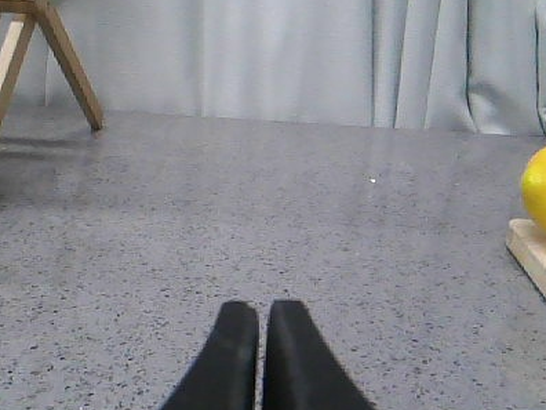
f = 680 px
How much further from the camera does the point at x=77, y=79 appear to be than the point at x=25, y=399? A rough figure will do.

approximately 314 mm

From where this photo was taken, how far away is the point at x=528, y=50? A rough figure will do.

approximately 715 mm

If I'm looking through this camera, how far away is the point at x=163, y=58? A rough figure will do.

approximately 740 mm

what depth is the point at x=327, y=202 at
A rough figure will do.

approximately 515 mm

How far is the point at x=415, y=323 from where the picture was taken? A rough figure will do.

approximately 348 mm

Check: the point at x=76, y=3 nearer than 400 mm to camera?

no

